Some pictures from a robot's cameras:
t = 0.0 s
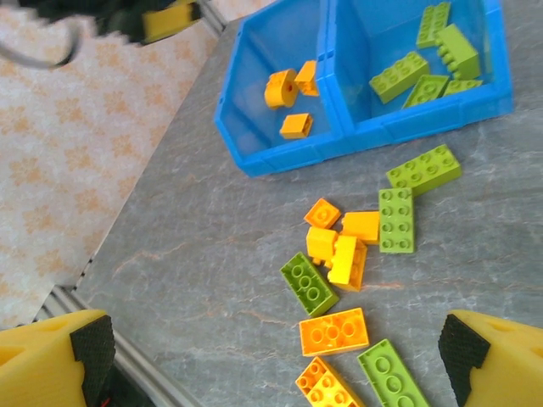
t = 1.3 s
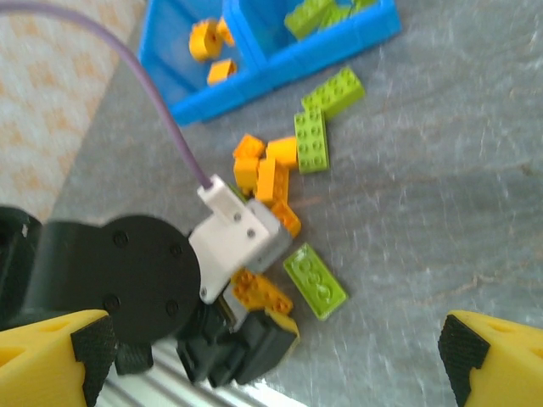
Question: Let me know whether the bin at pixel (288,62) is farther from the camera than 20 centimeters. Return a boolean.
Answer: true

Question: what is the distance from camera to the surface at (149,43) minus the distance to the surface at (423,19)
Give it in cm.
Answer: 8.4 centimeters

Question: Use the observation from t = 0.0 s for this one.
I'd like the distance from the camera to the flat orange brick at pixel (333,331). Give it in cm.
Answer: 31.0 centimeters

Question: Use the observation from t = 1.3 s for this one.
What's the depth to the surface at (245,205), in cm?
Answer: 24.5 centimeters

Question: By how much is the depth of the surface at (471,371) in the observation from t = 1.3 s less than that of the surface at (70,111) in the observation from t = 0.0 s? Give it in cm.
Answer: 57.7 centimeters

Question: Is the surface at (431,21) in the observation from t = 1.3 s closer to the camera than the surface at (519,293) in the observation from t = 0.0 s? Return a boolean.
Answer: false

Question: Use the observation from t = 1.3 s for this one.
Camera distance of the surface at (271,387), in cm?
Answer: 30.1 centimeters

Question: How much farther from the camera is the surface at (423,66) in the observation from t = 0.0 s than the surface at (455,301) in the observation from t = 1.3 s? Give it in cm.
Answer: 13.9 centimeters

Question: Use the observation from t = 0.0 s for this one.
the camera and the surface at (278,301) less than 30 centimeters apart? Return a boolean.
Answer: false

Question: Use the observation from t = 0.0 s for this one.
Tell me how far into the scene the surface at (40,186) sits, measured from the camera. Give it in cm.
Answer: 63.7 centimeters

